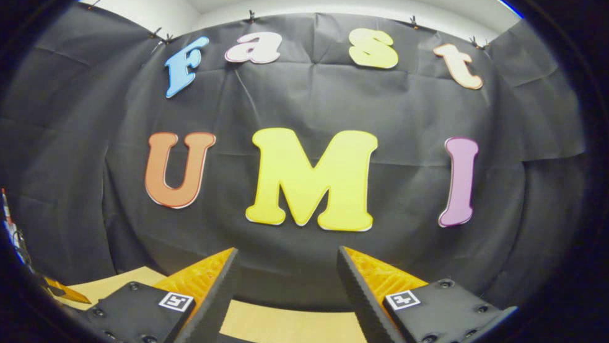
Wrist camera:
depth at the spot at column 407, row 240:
474 mm
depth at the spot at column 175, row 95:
596 mm
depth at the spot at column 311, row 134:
551 mm
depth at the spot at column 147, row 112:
570 mm
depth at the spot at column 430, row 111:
538 mm
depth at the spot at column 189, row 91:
597 mm
